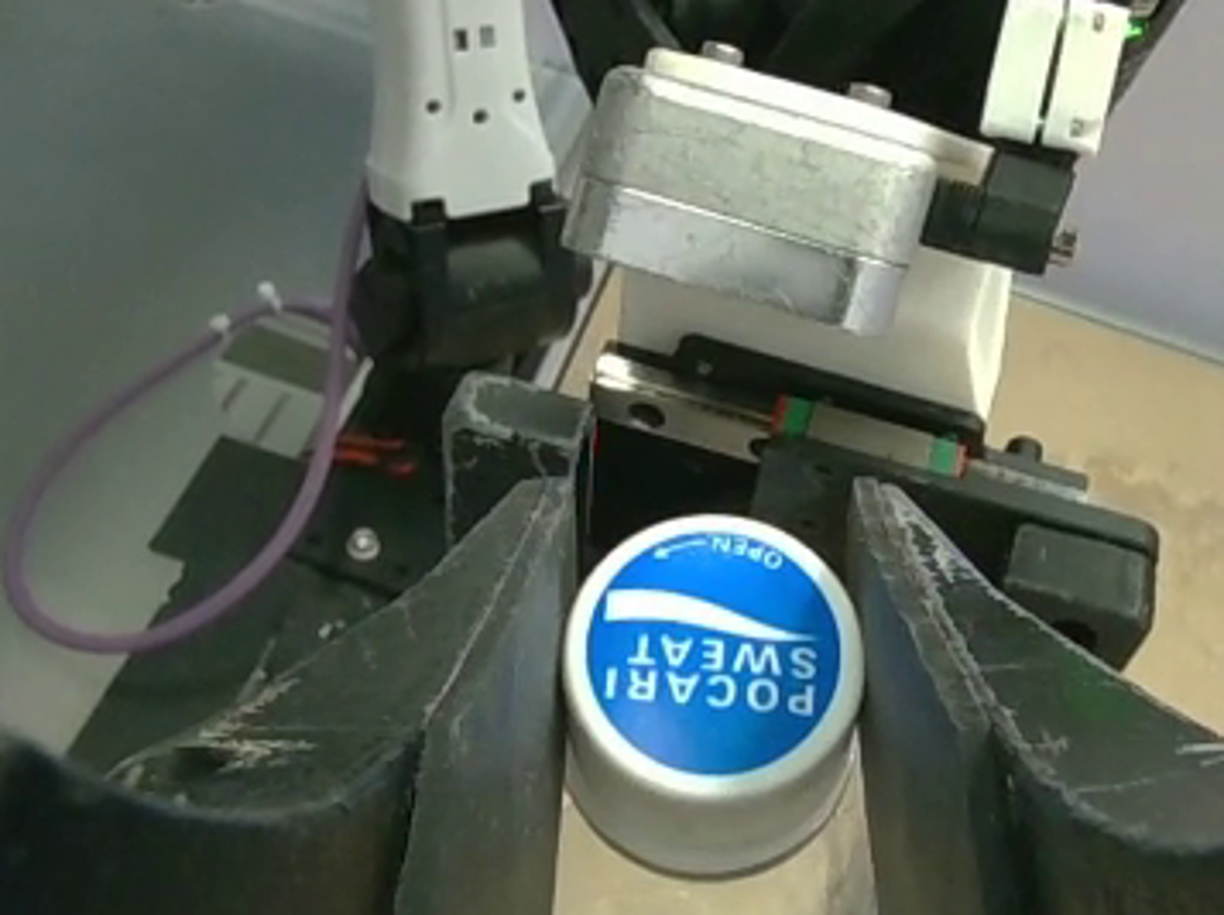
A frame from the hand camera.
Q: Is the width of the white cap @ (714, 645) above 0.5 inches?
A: yes
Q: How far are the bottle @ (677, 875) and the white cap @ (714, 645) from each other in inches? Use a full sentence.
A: Going straight from the bottle @ (677, 875) to the white cap @ (714, 645) covers 0.9 inches.
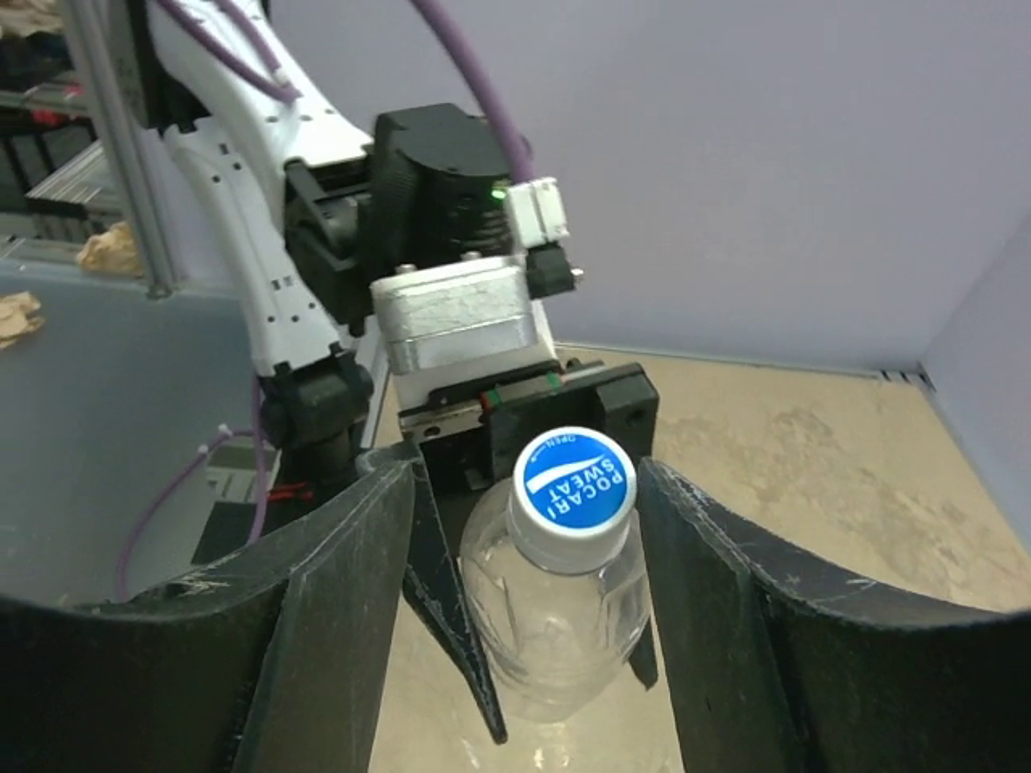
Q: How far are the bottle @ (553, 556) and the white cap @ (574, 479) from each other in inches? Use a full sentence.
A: Going straight from the bottle @ (553, 556) to the white cap @ (574, 479) covers 0.7 inches.
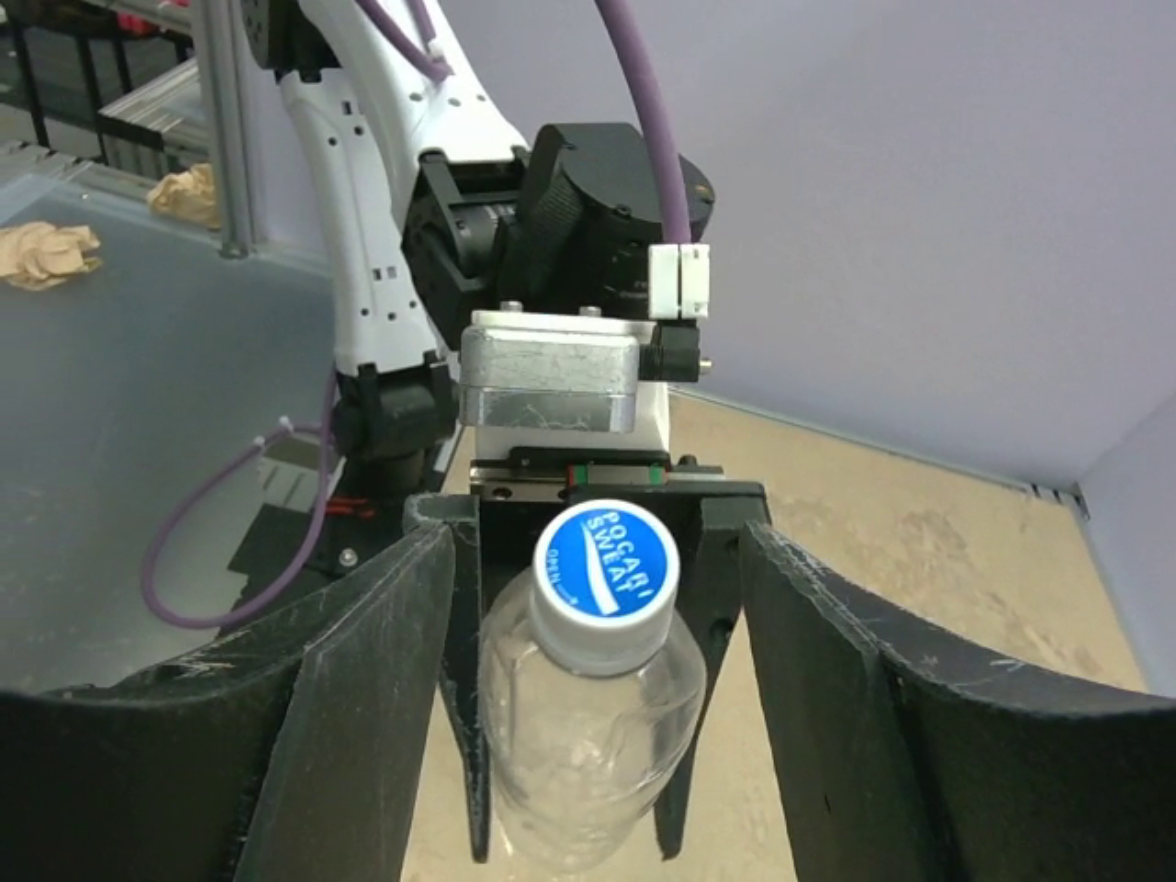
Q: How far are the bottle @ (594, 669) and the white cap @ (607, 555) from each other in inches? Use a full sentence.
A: Going straight from the bottle @ (594, 669) to the white cap @ (607, 555) covers 1.0 inches.
